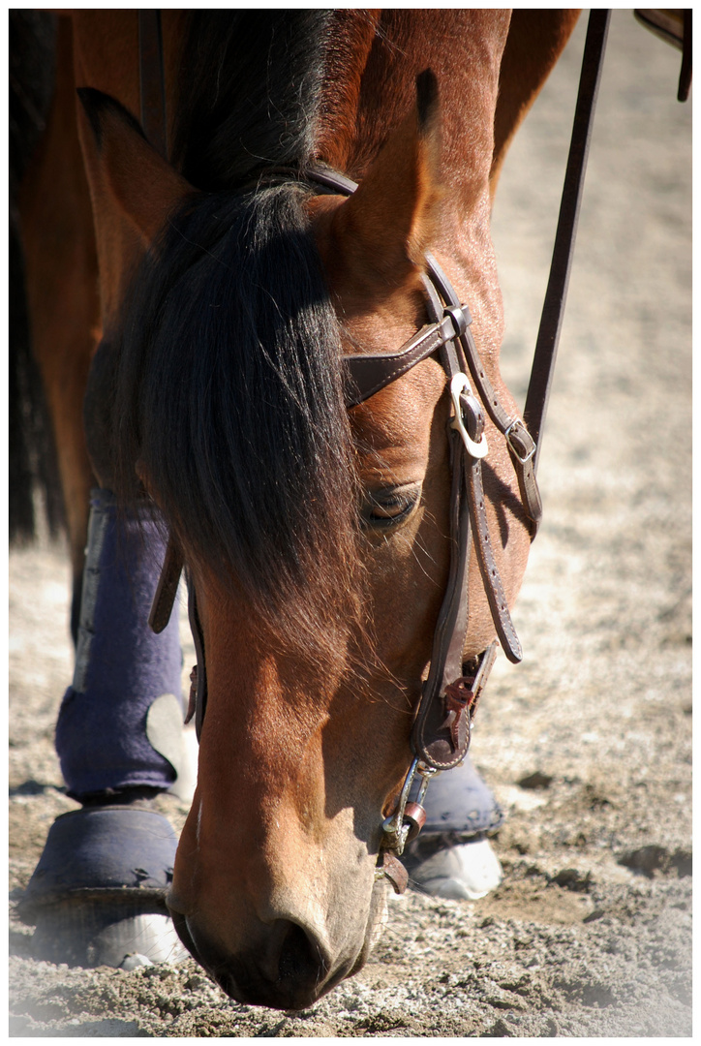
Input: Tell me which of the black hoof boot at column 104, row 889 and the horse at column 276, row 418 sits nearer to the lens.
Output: the horse
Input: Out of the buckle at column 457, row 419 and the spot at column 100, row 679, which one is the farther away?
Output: the spot at column 100, row 679
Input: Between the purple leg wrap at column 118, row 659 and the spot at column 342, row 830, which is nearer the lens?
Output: the spot at column 342, row 830
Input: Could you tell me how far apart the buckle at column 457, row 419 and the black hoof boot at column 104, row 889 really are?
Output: approximately 56.7 cm
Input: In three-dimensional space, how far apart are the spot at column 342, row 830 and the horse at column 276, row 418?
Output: approximately 30.8 cm
